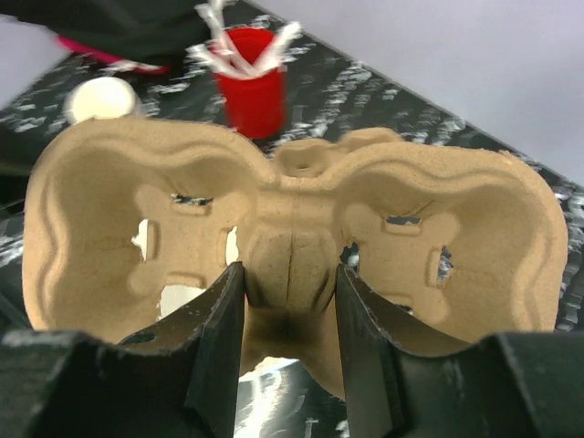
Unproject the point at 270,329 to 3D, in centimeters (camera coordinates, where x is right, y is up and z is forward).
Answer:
(-1.0, -4.2, 14.2)

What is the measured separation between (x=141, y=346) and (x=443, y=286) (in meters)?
0.144

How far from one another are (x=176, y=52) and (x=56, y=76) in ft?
0.858

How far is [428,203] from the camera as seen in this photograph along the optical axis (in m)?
0.148

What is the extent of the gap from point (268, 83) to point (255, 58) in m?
0.076

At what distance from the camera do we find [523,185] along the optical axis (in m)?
0.132

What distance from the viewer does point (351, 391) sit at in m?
0.098

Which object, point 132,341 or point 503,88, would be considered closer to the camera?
point 132,341

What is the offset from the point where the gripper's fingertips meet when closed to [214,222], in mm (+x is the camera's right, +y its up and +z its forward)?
(-37, 20, 23)

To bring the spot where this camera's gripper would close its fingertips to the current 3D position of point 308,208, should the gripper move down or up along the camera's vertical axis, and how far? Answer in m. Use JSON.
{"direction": "up", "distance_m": 0.025}

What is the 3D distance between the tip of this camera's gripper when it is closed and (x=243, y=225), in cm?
2.9

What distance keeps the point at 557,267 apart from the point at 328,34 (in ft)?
2.327

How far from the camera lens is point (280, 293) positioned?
13.8 cm

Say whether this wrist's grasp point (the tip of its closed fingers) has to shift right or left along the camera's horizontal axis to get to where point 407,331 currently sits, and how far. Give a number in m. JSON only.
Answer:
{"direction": "right", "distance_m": 0.026}

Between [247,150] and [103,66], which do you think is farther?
[103,66]

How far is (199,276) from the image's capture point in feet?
0.573

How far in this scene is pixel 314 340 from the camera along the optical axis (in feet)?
0.462

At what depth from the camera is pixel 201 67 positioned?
0.717 meters

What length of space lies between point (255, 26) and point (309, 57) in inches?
5.68

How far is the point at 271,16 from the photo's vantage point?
76.3 cm

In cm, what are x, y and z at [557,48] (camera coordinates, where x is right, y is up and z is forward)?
(35.8, 23.8, 48.2)

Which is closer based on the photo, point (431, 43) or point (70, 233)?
point (70, 233)

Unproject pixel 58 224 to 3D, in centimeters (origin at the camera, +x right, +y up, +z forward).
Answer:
(-9.4, -0.1, 14.0)

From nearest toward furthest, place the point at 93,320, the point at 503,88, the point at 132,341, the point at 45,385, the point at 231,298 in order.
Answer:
the point at 45,385
the point at 132,341
the point at 231,298
the point at 93,320
the point at 503,88

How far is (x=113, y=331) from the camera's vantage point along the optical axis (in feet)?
0.530

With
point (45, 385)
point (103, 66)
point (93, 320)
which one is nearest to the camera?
point (45, 385)

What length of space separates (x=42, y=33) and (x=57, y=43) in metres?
0.029
